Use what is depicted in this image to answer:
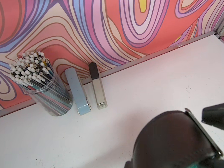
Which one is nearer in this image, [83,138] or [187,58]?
[83,138]

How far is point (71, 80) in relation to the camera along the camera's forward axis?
0.481m

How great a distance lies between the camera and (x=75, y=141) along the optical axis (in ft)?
1.439

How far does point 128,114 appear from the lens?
1.530 feet

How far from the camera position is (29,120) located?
48.8 cm

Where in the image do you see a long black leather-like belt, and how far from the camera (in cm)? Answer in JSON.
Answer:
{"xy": [167, 140], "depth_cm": 7.3}

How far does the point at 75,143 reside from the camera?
435 millimetres

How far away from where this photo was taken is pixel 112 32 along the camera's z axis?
48.4 centimetres

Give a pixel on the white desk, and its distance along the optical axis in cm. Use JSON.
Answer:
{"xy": [41, 162], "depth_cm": 41.9}

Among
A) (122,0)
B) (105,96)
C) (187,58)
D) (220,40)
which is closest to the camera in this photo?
(122,0)

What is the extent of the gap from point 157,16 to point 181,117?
0.493m

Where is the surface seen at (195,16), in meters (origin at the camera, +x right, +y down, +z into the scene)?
(0.357, -0.266, 0.562)

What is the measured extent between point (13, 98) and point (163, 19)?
0.573m

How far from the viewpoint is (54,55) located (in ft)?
1.522

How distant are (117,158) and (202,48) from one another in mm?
564

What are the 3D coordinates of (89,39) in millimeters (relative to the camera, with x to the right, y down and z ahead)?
(-67, -131, 470)

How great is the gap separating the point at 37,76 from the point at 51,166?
236mm

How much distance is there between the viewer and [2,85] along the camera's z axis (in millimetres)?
468

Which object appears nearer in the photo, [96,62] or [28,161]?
[28,161]
